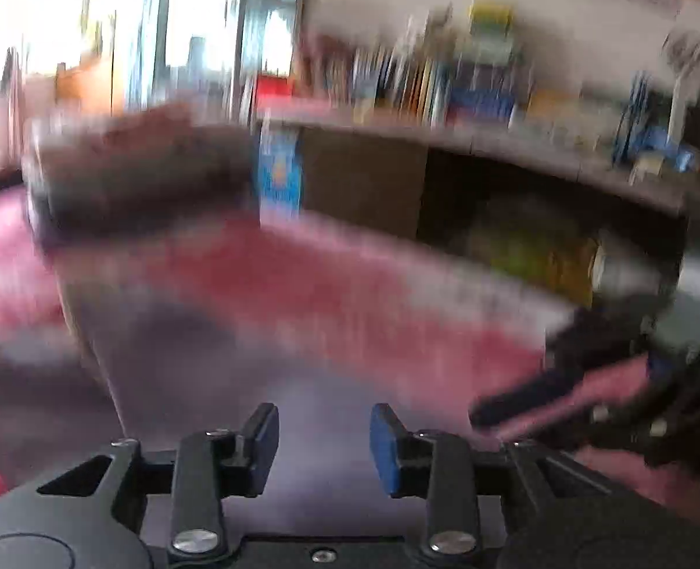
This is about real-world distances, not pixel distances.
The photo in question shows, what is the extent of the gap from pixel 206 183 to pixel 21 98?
3134 millimetres

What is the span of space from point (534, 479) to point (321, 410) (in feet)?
0.589

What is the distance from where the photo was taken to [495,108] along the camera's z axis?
123.7 centimetres

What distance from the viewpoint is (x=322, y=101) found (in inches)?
47.76

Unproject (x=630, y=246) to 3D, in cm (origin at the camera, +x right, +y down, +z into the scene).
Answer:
(71.7, -10.8, 93.1)

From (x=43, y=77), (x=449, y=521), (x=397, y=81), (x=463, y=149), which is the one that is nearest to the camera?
(x=449, y=521)

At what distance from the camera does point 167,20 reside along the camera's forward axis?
165.7 centimetres

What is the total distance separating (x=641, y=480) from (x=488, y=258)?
2.849 ft

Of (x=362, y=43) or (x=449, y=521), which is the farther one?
(x=362, y=43)

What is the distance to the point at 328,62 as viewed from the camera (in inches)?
58.77

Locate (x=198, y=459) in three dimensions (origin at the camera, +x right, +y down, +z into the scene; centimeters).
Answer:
(-3.2, 3.8, 8.4)

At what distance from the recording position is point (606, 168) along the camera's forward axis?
80.5 cm

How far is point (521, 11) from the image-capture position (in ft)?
3.858

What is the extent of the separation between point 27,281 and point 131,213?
0.167m

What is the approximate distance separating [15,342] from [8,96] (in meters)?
3.360

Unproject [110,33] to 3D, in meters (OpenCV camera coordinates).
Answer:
(-1.449, -1.604, 2.048)

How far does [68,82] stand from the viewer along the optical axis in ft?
8.085

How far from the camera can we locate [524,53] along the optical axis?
1198 mm

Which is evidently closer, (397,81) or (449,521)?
(449,521)

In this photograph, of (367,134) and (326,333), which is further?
(367,134)

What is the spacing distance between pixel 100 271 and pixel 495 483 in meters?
0.405

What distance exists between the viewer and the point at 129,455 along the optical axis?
8.0 centimetres

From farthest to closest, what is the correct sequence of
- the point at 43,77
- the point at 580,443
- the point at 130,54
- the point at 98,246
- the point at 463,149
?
the point at 43,77
the point at 130,54
the point at 463,149
the point at 98,246
the point at 580,443
